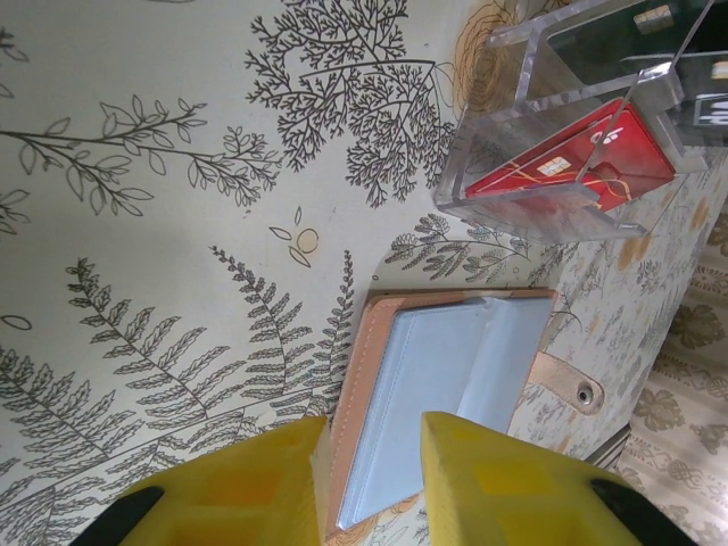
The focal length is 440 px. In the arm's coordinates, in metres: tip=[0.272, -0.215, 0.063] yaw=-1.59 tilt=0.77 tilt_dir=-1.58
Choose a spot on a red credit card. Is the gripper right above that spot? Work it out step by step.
Red credit card: at (633, 165)
Spot straight below the gripper: (255, 344)
Offset right in the image ≈ 0.137 m
Offset up in the image ≈ 0.036 m
Image right, in the arm's axes = (cos(yaw), sin(yaw)) = (cos(-1.59), sin(-1.59)) = (-0.019, -1.000)
Image up, in the arm's axes = (-sin(yaw), cos(yaw)) = (1.000, -0.019)
Move = offset right × image right + offset up × image up = 0.137 × (-0.019, -1.000) + 0.036 × (1.000, -0.019) = (0.033, -0.138) m
Goal = tip + move = (0.272, -0.215) + (0.033, -0.138) = (0.305, -0.353) m
Distance to move = √(0.033² + (-0.138)²) = 0.142 m
Lined up (within 0.02 m)? 0.142 ≥ 0.02, so no
